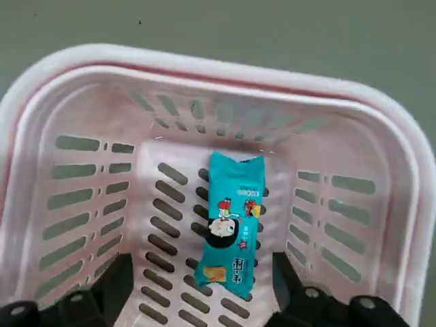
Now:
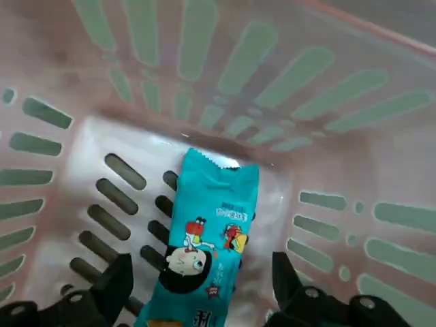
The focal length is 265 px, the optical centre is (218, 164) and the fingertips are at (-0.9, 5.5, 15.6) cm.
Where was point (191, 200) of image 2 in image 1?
[219, 187]
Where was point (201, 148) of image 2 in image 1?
[221, 149]
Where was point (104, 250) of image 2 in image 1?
[167, 228]
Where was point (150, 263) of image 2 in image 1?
[198, 233]
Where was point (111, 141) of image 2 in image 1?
[160, 154]
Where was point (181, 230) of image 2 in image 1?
[215, 207]
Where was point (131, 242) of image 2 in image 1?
[184, 220]
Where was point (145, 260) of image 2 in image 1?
[194, 232]
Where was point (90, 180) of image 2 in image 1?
[151, 183]
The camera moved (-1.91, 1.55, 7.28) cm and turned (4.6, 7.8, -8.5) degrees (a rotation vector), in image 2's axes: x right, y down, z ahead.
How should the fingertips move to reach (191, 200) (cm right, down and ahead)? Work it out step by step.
In image 1: (219, 187)
Lens distortion: small
Without the rotation = (219, 187) rotated by (-4.6, -7.8, 8.5) degrees = (178, 206)
Parallax in x = 178 - 191 = -13 px
Pixels from centre = 178 - 218 = -40 px
Depth = (focal length × move right - pixels from centre × move ahead) / parallax = (265 × (-1.91) - (-40) × 7.28) / (-13) = (-506.15 - (-291.2)) / (-13) = -214.95 / (-13) = 16.5 cm
Right of the camera = (x - centre x) × depth / focal length = (191 - 218) × 16.5 / 265 = -1.7 cm
Down from the camera = (y - centre y) × depth / focal length = (200 - 164) × 16.5 / 265 = 2.2 cm
From the fingertips = (right, down, depth) - fingertips = (-1.7, 2.2, 16.5) - (-0.9, 5.5, 15.6) = (-0.8, -3.3, 0.9) cm
Between the fingers? no
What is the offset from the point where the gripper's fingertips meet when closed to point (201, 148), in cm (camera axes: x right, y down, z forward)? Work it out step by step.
In image 1: (221, 149)
Lens distortion: small
Without the rotation = (221, 149) rotated by (-4.6, -7.8, 8.5) degrees = (186, 168)
Parallax in y = 168 - 148 = 20 px
Pixels from centre = 168 - 164 = 4 px
Depth = (focal length × move down - pixels from centre × move ahead) / parallax = (265 × 1.55 - 4 × 7.28) / 20 = (410.75 - 29.12) / 20 = 381.63 / 20 = 19.1 cm
Right of the camera = (x - centre x) × depth / focal length = (201 - 218) × 19.1 / 265 = -1.2 cm
Down from the camera = (y - centre y) × depth / focal length = (148 - 164) × 19.1 / 265 = -1.2 cm
From the fingertips = (right, down, depth) - fingertips = (-1.2, -1.2, 19.1) - (-0.9, 5.5, 15.6) = (-0.3, -6.7, 3.5) cm
Between the fingers? no
